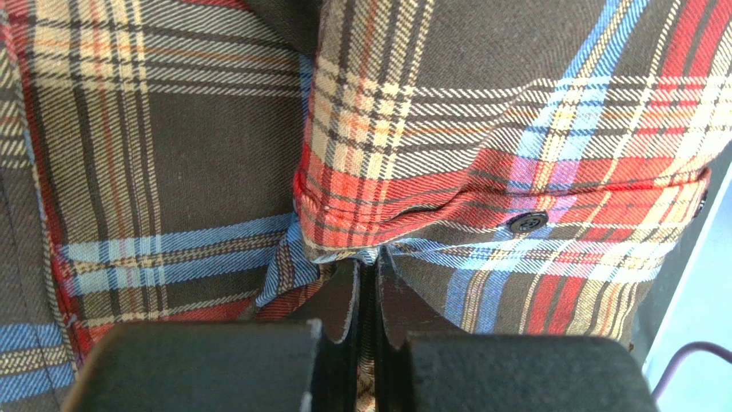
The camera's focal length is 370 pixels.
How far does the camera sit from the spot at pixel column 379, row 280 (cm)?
About 10.7cm

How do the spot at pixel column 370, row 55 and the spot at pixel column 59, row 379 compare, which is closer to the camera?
The spot at pixel column 370, row 55

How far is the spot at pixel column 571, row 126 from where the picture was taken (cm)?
About 10.5cm

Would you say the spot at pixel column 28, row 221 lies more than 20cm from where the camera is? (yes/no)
No

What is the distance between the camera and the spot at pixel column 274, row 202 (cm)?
About 12.4cm

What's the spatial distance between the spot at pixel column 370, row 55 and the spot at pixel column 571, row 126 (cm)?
About 6.2cm

